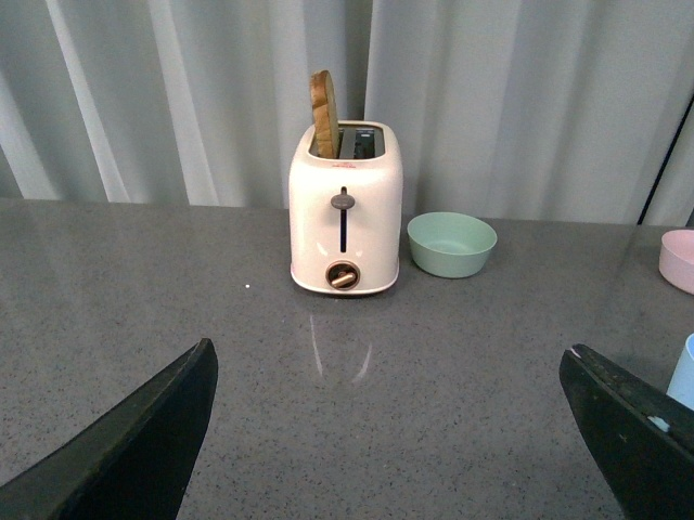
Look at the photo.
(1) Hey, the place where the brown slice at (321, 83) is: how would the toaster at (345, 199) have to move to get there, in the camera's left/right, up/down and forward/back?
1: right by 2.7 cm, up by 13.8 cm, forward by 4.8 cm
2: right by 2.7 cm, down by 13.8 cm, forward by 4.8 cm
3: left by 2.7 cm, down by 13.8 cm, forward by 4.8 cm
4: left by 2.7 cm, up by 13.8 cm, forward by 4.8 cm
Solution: 4
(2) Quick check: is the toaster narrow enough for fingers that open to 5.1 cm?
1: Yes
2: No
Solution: 2
